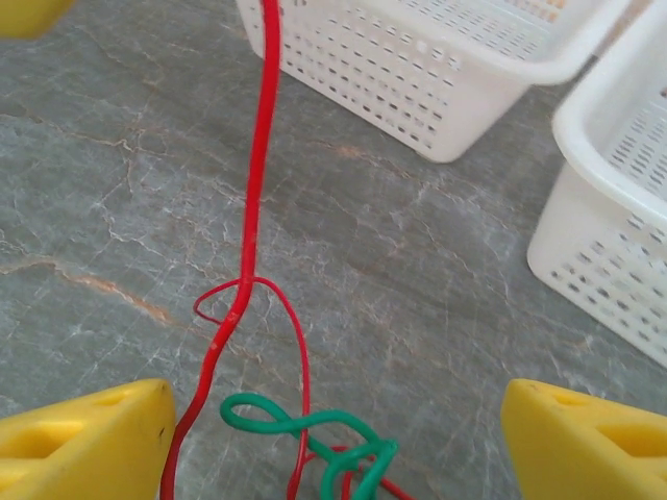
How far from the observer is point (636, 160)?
33.5 centimetres

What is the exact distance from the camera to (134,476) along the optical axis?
77mm

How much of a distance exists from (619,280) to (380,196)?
0.14 metres

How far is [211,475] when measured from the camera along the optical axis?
171 millimetres

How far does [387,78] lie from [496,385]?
19.1cm

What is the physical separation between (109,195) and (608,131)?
371mm

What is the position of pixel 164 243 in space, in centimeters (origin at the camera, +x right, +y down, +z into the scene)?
(-9.8, -0.2, 23.0)

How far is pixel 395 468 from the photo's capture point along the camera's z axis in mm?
184

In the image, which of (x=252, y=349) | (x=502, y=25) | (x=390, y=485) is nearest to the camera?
(x=390, y=485)

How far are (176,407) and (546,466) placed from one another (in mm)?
159

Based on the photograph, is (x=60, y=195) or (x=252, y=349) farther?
(x=60, y=195)

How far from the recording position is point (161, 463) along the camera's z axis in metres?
0.09

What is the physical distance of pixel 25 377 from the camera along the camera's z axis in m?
0.18

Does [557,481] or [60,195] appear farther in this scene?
[60,195]

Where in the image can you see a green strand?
(316,420)

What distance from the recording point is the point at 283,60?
31.5 centimetres

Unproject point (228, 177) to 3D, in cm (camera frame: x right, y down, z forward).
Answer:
(-7.1, -4.5, 26.4)

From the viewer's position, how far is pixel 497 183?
11.86 inches
